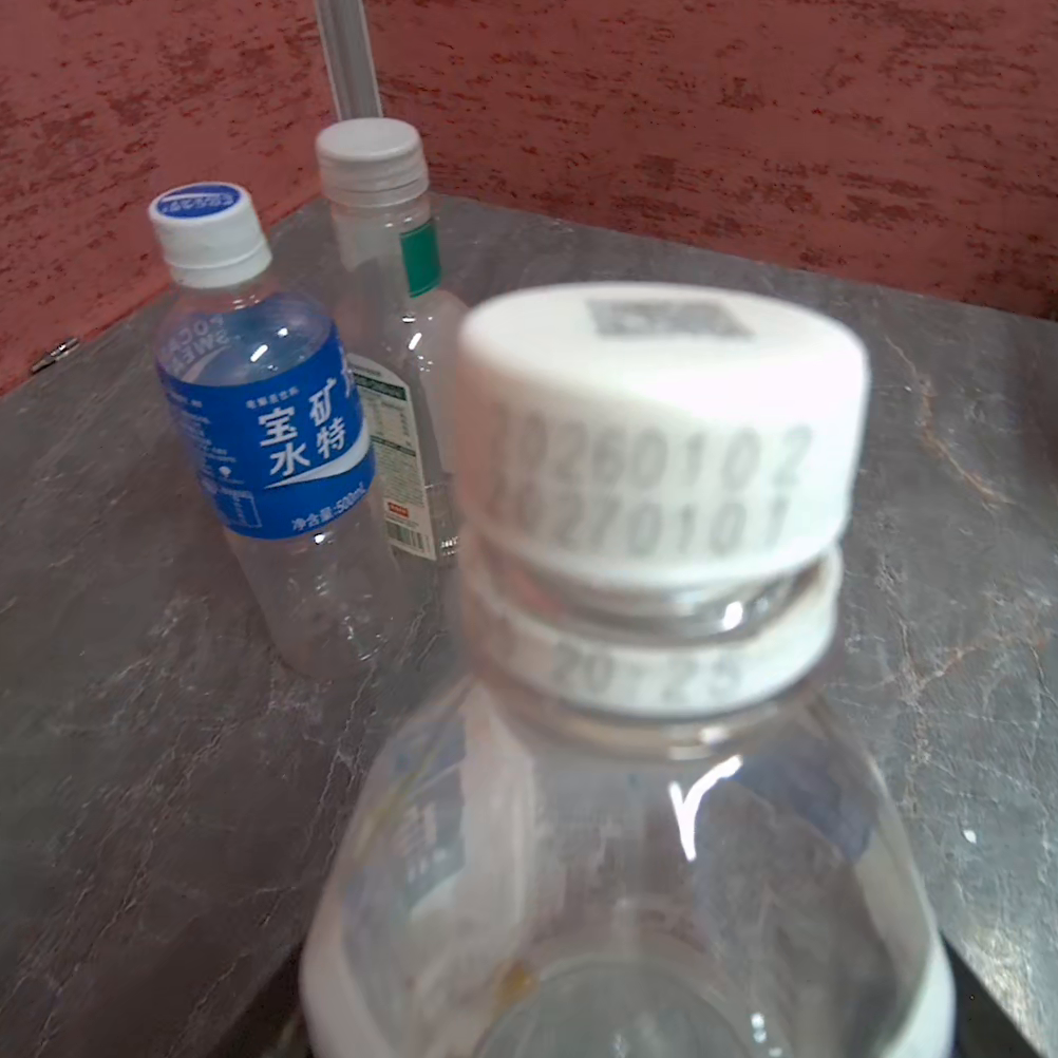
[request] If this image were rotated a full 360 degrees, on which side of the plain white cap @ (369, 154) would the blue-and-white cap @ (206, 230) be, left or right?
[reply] left
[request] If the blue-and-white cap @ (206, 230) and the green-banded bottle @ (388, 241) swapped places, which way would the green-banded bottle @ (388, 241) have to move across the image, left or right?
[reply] left
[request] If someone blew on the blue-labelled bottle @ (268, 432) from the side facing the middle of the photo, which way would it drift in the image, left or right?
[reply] left
